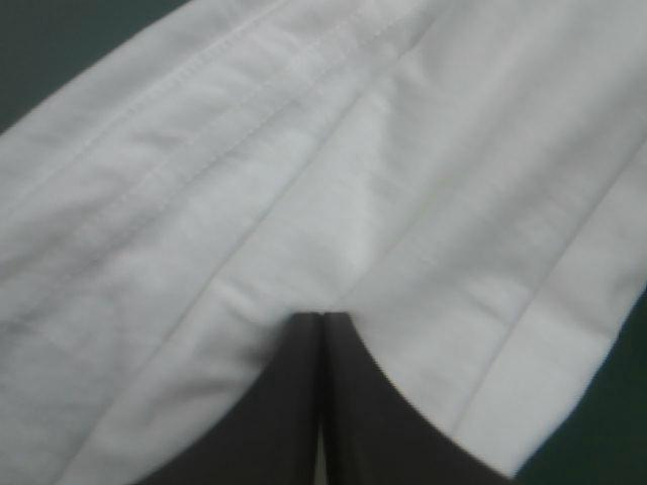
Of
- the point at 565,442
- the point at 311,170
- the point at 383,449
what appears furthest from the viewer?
the point at 565,442

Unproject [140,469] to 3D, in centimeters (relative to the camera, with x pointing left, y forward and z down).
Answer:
(3.6, 10.3, 5.1)

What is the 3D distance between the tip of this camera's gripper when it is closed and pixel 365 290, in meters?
0.017

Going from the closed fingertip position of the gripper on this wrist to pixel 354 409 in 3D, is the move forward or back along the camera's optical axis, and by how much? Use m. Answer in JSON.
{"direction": "back", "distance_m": 0.043}

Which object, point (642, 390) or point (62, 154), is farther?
point (642, 390)

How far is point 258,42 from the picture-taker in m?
0.114

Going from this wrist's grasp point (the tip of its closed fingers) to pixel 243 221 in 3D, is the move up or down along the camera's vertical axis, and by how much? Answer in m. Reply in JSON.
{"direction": "up", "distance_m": 0.031}

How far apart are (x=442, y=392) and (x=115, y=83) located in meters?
0.105

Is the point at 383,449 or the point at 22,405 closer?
the point at 383,449

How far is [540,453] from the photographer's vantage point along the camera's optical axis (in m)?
0.153

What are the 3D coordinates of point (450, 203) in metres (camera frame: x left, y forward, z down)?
(-0.035, 0.135, -0.004)

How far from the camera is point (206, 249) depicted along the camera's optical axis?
11.0 centimetres

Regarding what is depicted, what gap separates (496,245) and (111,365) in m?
0.101

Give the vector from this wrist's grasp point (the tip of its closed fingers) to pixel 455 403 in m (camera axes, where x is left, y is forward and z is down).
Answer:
(-0.033, 0.008, 0.016)

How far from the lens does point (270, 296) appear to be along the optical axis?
0.114 meters

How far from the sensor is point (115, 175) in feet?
0.334

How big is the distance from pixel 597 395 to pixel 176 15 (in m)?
0.168

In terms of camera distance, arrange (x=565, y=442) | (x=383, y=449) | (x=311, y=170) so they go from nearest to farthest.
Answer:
(x=383, y=449), (x=311, y=170), (x=565, y=442)

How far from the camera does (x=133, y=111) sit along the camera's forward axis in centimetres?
10.3

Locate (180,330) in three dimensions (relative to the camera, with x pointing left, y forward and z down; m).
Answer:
(0.030, 0.108, 0.024)

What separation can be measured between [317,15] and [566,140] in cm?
8.4

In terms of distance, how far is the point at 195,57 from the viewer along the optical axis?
108mm

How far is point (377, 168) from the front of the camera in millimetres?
127

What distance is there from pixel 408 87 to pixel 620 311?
0.098m

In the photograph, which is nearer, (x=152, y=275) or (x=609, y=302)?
(x=152, y=275)

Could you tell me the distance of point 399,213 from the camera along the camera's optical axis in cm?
12.9

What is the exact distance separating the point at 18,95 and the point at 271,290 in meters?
0.064
